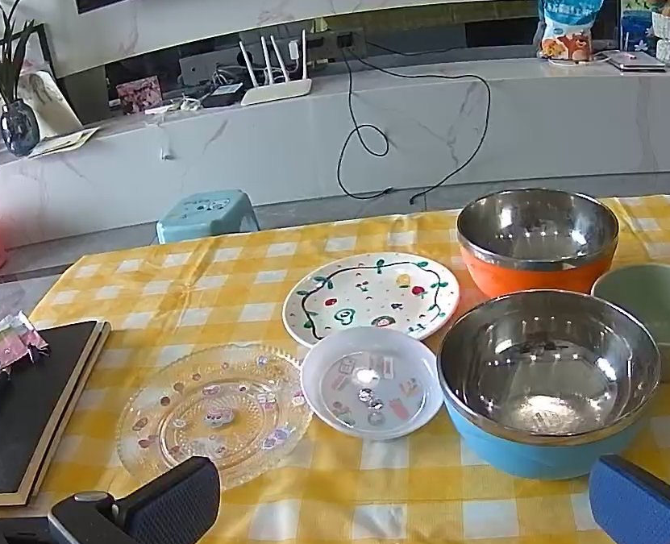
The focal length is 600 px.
Q1. Is it the case that pixel x=311, y=103 lies farther from the camera than the painted plate at x=373, y=297?
A1. Yes

Q2. Along the viewing direction, how far away is the notebook at x=6, y=418? Tell me briefly.
A2. Close to 16.5 inches.

Q3. Q: distance between the painted plate at x=373, y=297 and the notebook at x=6, y=418? Tell me briefly.
A3. About 12.7 inches.

Q4. Please compare pixel x=447, y=400 and pixel x=310, y=102 and say which is nearer to the camera. Tell me briefly.
A4. Pixel x=447, y=400 sits closer.

